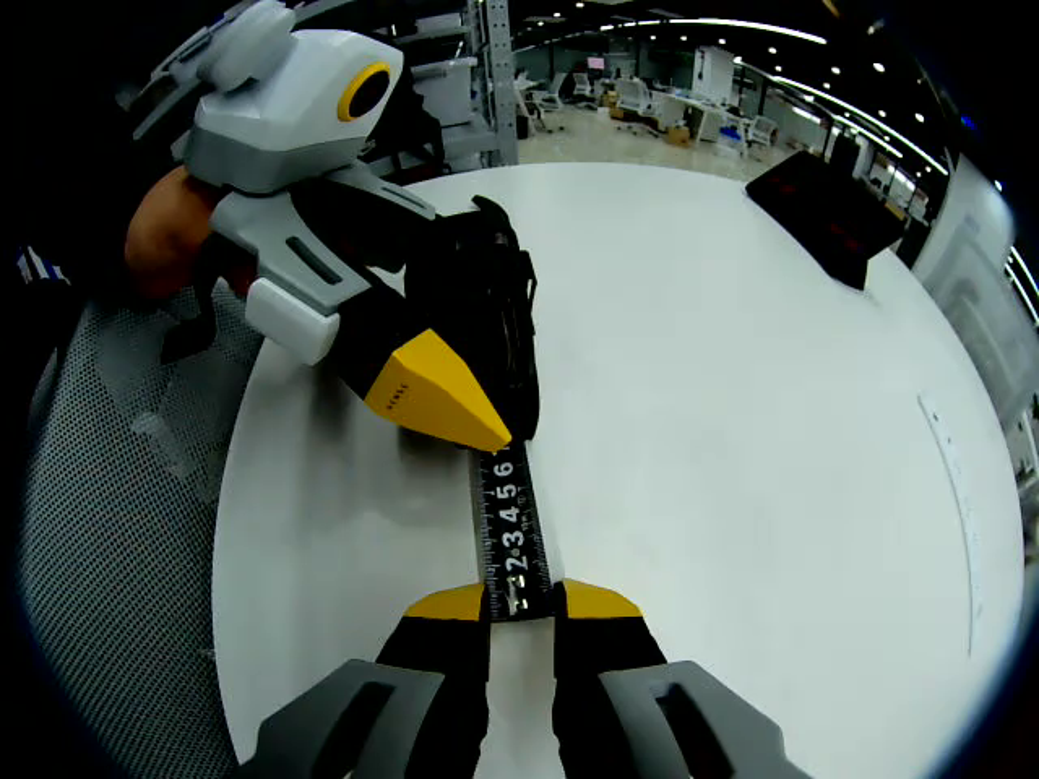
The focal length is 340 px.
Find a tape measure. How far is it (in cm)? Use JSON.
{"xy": [517, 580], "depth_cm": 10.7}
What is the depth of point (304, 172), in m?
0.11
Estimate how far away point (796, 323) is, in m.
0.20
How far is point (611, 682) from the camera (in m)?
0.05
